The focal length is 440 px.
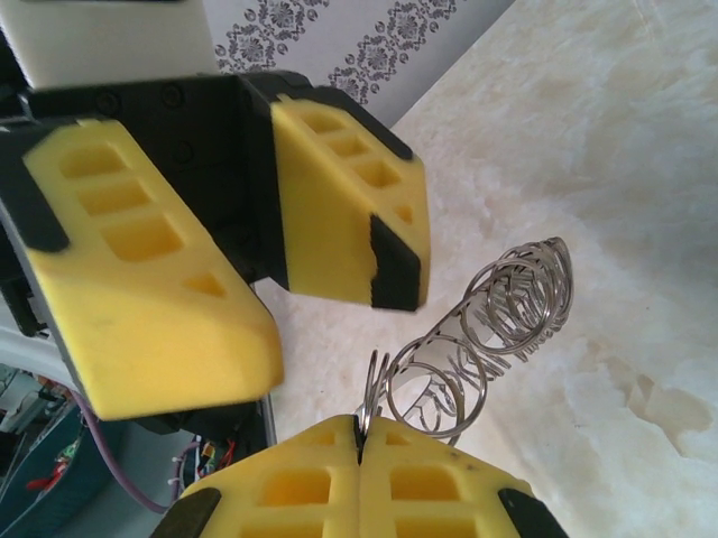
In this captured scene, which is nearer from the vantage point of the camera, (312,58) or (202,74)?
(202,74)

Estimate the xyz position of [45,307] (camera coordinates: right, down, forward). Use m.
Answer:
(-0.049, 0.005, 0.068)

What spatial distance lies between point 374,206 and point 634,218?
281mm

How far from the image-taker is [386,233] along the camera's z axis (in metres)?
0.10

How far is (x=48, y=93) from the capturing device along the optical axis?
9.9 cm

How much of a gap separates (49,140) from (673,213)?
1.099ft

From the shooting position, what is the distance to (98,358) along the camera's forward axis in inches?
2.72

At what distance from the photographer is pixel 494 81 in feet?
1.72

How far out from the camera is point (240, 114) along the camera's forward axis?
131mm

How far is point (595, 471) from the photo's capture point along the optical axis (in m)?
0.24

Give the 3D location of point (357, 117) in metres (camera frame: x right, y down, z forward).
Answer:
(-0.001, -0.043, 0.122)

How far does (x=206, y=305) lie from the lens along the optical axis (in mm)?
66

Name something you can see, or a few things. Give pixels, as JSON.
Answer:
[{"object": "keyring", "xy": [525, 295]}]

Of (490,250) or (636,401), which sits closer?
(636,401)

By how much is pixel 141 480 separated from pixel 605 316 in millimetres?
584

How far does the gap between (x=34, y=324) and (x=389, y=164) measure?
0.356 ft

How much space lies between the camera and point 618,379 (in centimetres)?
25.5

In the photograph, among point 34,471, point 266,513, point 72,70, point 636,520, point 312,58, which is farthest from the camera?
point 34,471
